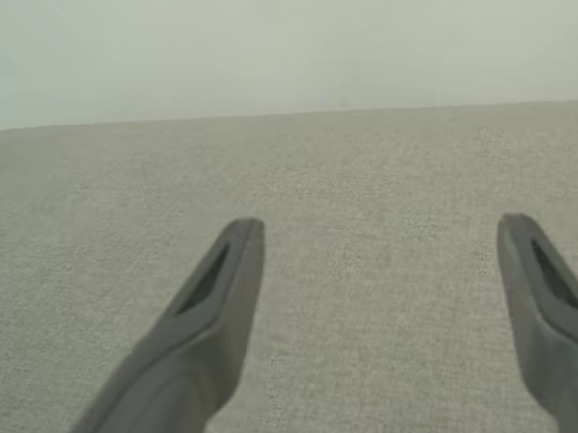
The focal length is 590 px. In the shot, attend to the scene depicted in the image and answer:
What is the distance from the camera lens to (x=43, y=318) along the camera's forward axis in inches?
12.70

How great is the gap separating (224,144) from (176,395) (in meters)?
0.391

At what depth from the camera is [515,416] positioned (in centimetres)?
19.9

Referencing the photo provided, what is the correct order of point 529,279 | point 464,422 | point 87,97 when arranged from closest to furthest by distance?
point 529,279, point 464,422, point 87,97

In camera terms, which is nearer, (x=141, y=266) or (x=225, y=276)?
(x=225, y=276)

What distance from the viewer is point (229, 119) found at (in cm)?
52.2

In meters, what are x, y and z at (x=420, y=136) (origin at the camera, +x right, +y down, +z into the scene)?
(0.091, -0.056, 0.395)

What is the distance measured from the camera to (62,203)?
0.429 m

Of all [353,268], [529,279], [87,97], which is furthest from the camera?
[87,97]

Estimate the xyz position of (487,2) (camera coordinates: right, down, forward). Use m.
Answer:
(0.192, -0.210, 0.544)

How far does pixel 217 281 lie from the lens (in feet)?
0.324

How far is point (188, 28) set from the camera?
69.4cm

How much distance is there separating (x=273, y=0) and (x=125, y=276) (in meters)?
0.406

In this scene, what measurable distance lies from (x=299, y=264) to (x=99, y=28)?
0.557 metres

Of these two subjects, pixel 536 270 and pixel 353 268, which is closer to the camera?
pixel 536 270

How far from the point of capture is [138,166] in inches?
17.96

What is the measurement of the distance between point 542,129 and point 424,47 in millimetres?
264

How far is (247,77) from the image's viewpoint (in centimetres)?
69.9

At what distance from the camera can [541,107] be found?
400mm

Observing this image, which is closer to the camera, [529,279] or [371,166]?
[529,279]

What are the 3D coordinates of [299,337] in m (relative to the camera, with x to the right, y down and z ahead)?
(0.005, 0.053, 0.261)

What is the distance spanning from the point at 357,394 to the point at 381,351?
0.022 m

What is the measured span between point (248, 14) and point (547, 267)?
615mm
